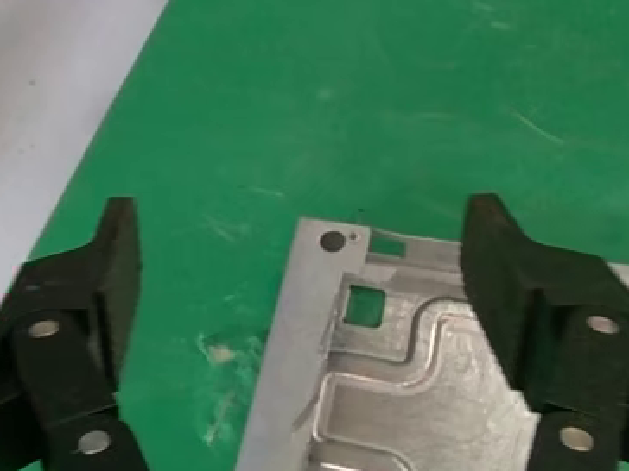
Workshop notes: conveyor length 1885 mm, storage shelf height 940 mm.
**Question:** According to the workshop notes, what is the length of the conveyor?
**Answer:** 1885 mm

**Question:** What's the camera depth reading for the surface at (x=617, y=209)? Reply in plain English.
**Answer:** It's about 274 mm away.

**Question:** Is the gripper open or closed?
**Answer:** The gripper is open, with a wide gap between its two fingers.

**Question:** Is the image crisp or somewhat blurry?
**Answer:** Somewhat blurry

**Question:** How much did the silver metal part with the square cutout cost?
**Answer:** The photo can't show what the metal part cost, so I can't tell.

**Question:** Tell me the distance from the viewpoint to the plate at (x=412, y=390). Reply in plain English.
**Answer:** About 243 mm.

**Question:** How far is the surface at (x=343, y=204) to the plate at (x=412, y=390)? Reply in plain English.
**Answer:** About 74 mm apart.

